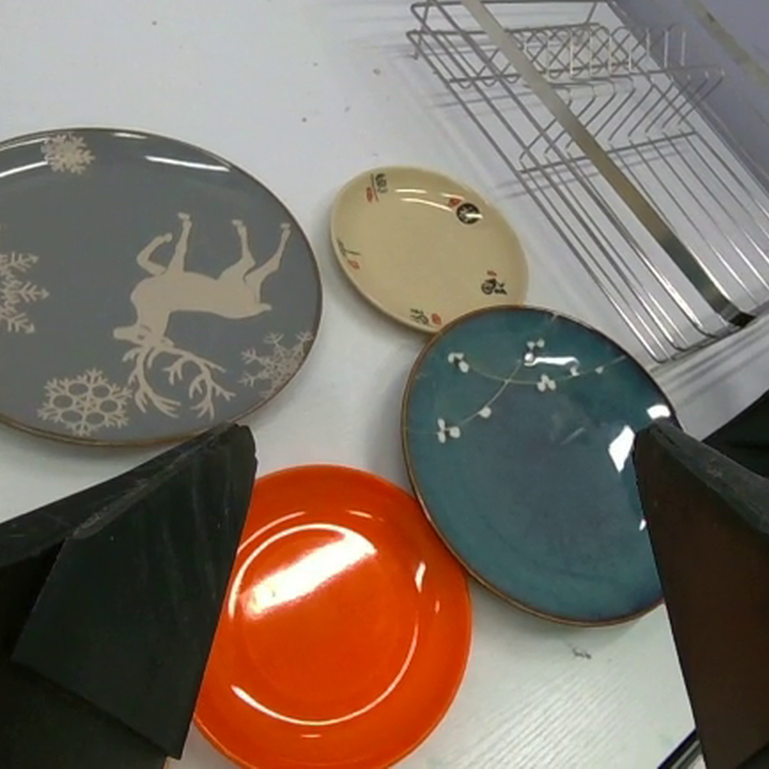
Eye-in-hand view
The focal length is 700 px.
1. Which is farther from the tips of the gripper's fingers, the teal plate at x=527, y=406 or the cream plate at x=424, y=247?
cream plate
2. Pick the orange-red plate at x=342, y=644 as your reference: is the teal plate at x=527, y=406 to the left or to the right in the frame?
right
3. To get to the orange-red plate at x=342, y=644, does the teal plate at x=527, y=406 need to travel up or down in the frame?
down
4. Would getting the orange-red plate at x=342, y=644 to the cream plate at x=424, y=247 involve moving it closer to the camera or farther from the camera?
farther
